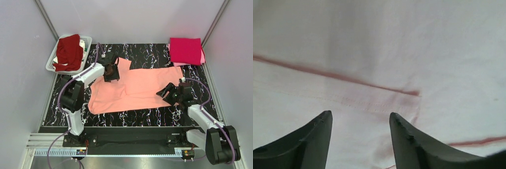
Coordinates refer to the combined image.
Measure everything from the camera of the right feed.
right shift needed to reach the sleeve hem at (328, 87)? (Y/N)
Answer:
N
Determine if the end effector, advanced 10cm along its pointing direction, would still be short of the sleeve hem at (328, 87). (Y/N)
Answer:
N
